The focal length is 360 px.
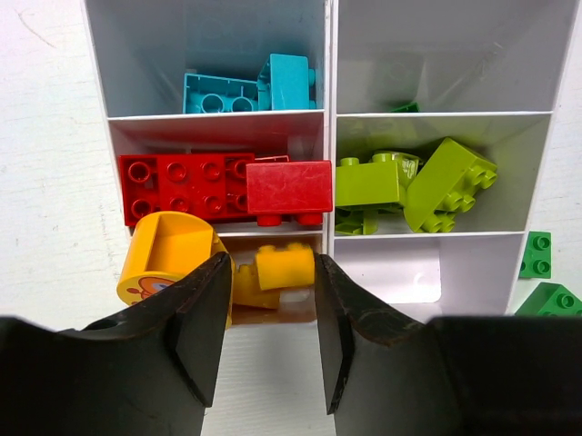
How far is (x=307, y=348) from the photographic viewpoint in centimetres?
25.3

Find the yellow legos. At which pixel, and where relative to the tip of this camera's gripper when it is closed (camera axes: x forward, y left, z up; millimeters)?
(284, 265), offset (38, -5, -6)

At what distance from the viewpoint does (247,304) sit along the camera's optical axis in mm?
210

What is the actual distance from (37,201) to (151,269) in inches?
7.25

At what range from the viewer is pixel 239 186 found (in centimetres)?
17.9

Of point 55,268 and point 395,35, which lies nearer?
point 395,35

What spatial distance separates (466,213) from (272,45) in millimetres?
148

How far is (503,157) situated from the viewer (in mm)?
180

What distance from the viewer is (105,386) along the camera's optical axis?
53mm

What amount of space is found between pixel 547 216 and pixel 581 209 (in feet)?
0.083

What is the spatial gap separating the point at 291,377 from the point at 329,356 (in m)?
0.175

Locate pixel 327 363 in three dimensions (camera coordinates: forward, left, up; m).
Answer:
(0.100, -0.012, -0.040)

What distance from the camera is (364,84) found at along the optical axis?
216 mm

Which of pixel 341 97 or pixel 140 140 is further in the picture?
pixel 341 97

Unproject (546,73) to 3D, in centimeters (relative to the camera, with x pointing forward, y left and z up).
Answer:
(15.1, -11.3, 6.4)

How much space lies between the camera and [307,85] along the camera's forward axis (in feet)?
0.569

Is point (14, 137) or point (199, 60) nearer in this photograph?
point (199, 60)

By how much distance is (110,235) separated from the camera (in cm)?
26.1
